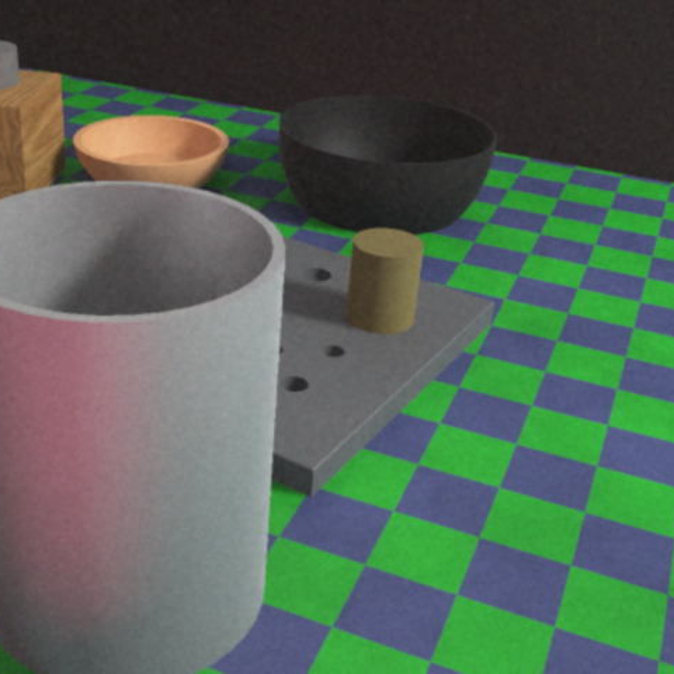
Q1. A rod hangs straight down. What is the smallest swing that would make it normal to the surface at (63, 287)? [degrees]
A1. 90

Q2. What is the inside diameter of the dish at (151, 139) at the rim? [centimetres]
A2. 8.1

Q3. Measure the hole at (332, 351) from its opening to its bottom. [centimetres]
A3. 0.5

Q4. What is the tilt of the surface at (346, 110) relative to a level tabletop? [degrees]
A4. 86

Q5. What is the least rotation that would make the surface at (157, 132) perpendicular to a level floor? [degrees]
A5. 23

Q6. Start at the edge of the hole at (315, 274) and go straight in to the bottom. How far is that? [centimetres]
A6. 0.5

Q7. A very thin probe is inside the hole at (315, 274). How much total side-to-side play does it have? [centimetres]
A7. 1.4

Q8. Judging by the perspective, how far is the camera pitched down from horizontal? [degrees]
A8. 29

